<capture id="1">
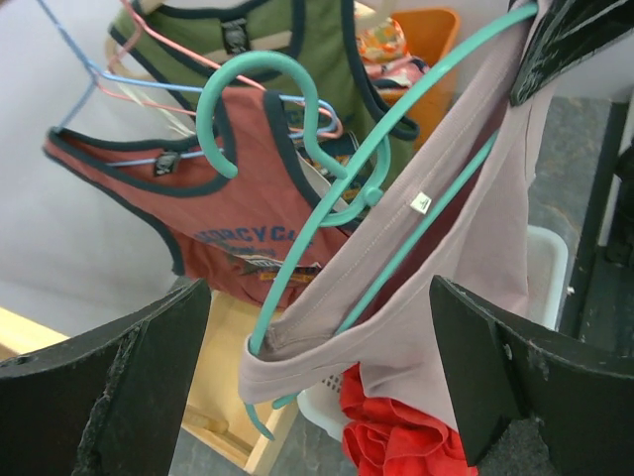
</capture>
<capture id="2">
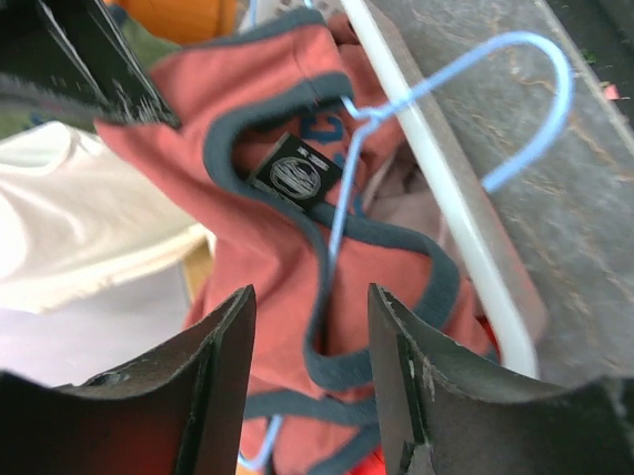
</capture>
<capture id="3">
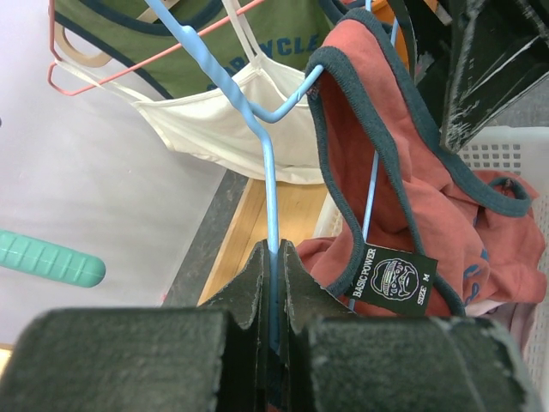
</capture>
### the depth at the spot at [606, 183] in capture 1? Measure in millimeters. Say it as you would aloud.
Six hundred thirty-eight millimetres

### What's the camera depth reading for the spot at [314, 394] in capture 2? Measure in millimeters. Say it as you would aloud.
Two hundred fifteen millimetres

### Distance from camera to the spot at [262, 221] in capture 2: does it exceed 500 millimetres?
No

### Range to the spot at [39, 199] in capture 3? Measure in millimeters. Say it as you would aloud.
Five hundred fifty-nine millimetres

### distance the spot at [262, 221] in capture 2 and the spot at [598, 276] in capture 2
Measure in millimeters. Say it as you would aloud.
One hundred ninety-five millimetres

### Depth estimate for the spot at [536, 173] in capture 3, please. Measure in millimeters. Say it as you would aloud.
Three hundred seventy-three millimetres

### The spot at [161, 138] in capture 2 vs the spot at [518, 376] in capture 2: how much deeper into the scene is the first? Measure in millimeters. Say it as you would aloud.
One hundred fifty-two millimetres

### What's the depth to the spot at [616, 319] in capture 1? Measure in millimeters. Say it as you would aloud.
Five hundred twenty-two millimetres

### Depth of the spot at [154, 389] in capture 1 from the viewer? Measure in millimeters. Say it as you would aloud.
One hundred three millimetres

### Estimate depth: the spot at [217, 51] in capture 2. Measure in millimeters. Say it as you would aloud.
Two hundred forty-three millimetres

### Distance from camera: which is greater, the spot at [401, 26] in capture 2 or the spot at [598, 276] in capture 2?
The spot at [401, 26] in capture 2

